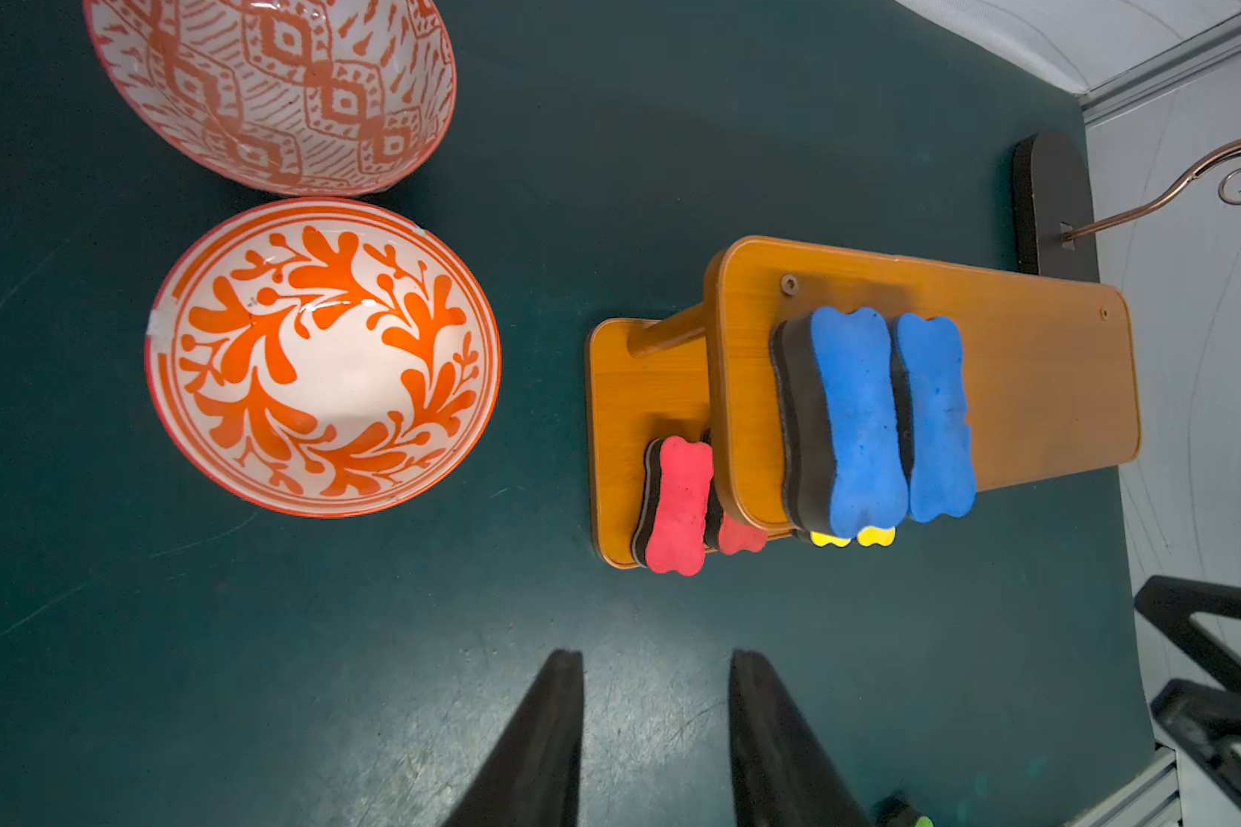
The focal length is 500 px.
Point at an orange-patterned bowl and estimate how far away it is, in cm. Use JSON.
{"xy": [325, 348], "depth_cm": 22.5}
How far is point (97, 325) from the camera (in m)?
0.202
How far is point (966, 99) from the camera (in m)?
0.494
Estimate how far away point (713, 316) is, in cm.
17.1
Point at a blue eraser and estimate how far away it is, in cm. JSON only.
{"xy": [927, 339], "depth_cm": 18.3}
